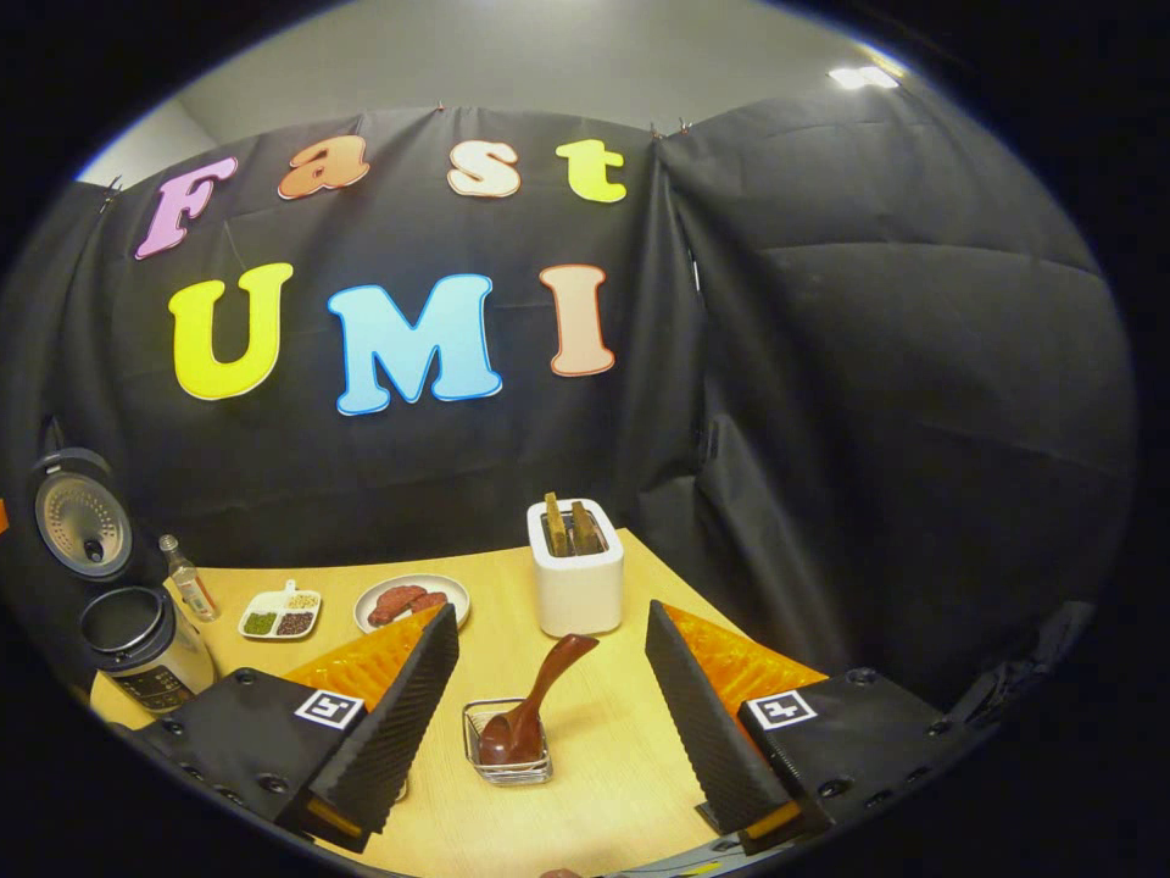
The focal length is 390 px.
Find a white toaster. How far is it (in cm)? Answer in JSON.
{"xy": [578, 567], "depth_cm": 49.3}
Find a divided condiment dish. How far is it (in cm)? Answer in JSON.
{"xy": [279, 616], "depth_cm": 51.1}
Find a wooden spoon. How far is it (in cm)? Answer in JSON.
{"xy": [542, 688], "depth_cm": 30.5}
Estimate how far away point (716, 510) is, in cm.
97.2
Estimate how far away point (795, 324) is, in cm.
74.7
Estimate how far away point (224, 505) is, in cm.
65.8
